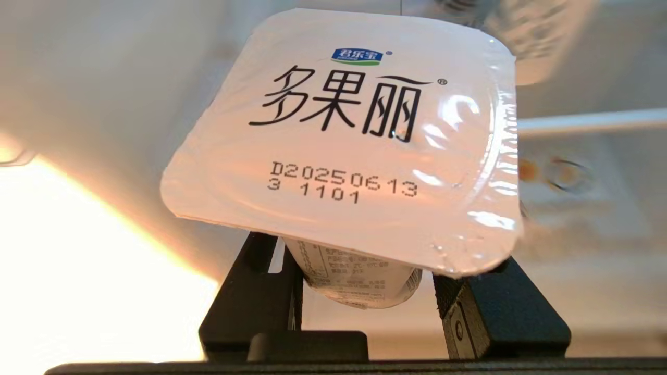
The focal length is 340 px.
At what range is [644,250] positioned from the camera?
299 millimetres

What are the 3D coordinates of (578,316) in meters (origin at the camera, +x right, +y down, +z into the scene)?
(0.210, 0.111, 0.289)

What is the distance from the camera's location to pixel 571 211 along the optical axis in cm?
33.2

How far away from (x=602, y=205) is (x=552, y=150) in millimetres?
75

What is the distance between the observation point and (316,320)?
314mm

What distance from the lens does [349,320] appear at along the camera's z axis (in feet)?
1.054

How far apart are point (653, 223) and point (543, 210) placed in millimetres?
82

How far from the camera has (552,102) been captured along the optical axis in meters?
0.364

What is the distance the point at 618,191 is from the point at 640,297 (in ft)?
0.321

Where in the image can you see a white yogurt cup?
(344, 136)

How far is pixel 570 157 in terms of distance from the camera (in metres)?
0.364

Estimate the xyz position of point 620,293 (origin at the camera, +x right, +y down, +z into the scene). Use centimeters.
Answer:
(24.7, 9.1, 29.1)

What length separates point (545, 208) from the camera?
0.338 metres

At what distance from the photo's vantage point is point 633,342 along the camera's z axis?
27.6cm

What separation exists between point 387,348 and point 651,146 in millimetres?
298
